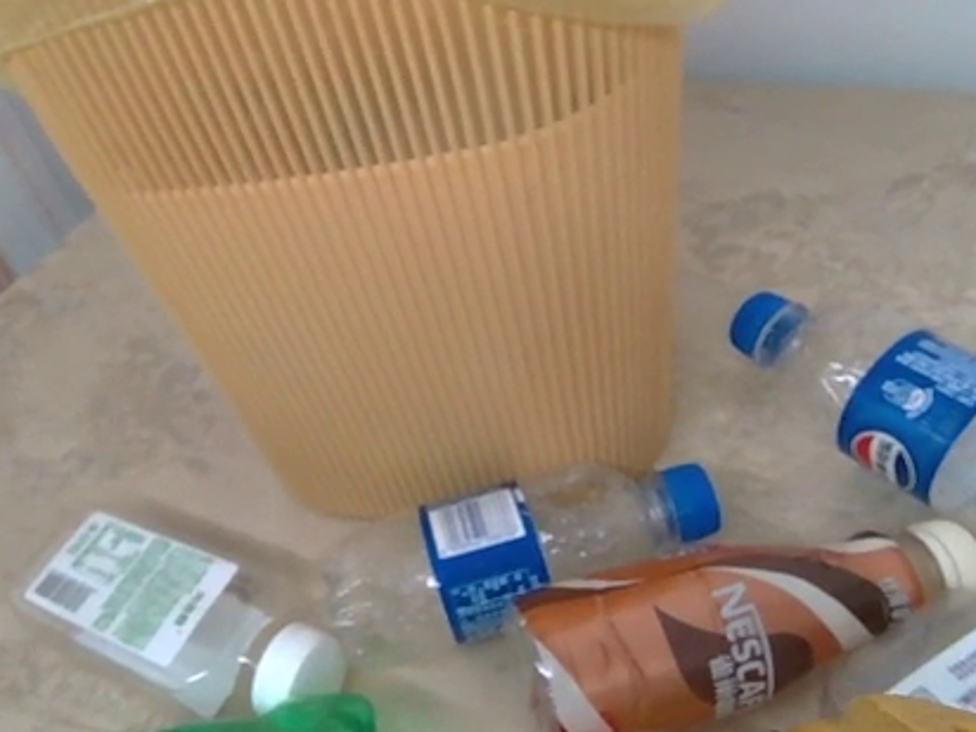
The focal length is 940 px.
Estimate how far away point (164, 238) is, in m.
0.328
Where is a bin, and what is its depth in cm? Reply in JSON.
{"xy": [358, 86], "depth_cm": 25.9}
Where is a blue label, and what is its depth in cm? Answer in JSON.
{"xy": [927, 384], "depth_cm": 34.1}
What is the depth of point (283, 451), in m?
0.420
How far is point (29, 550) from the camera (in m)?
0.499
